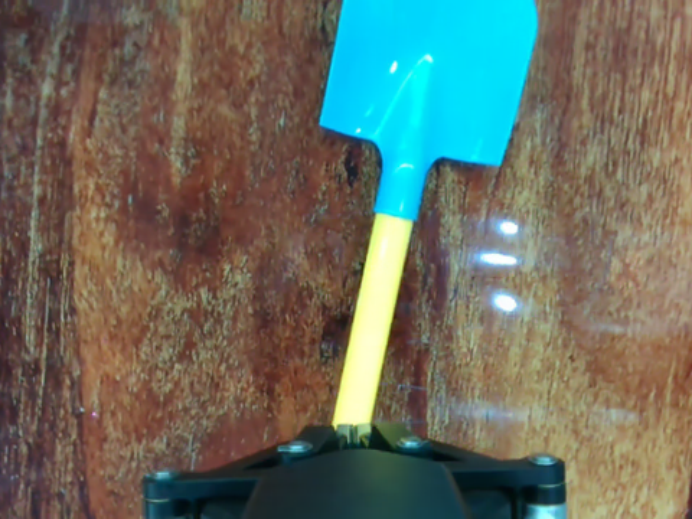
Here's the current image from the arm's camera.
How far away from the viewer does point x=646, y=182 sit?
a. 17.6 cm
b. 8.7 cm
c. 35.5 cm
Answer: c.
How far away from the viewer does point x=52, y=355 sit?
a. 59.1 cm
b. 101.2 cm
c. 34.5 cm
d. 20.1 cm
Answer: c.
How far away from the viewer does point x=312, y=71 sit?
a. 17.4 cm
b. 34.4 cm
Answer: b.
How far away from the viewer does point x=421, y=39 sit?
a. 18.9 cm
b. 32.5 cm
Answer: b.
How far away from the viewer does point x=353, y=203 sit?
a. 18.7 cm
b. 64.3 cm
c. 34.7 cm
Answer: c.
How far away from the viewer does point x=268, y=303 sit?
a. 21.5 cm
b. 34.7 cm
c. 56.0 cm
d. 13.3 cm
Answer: b.
